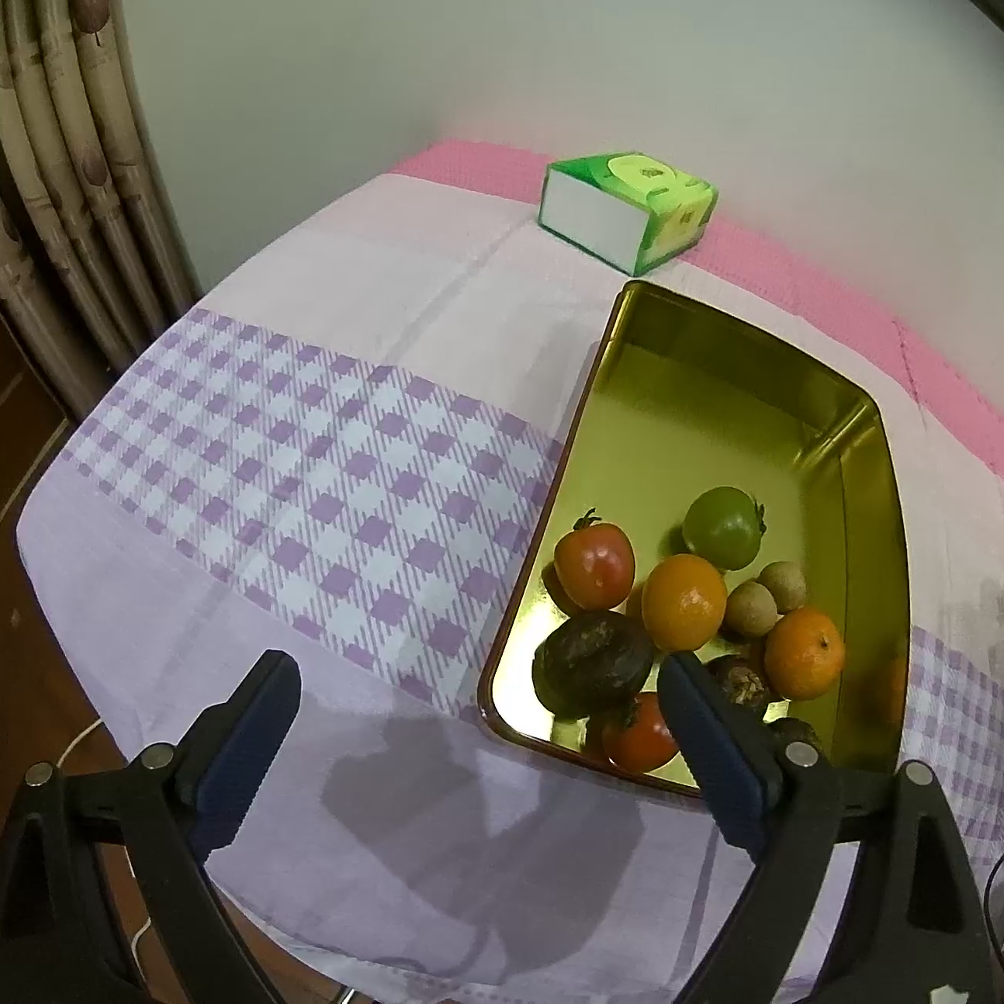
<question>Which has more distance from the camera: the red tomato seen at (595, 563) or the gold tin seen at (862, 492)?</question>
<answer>gold tin</answer>
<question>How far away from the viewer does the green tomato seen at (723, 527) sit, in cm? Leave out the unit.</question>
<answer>18.3</answer>
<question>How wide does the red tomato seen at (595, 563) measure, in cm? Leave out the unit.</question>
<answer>3.4</answer>
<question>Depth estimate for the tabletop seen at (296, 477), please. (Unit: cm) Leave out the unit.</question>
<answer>21.2</answer>
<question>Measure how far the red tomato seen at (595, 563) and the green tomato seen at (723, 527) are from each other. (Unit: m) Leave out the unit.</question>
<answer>0.062</answer>
